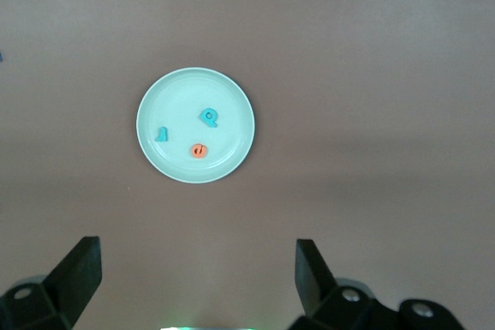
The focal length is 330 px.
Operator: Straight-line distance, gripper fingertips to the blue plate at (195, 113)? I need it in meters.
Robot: It measures 0.418m.
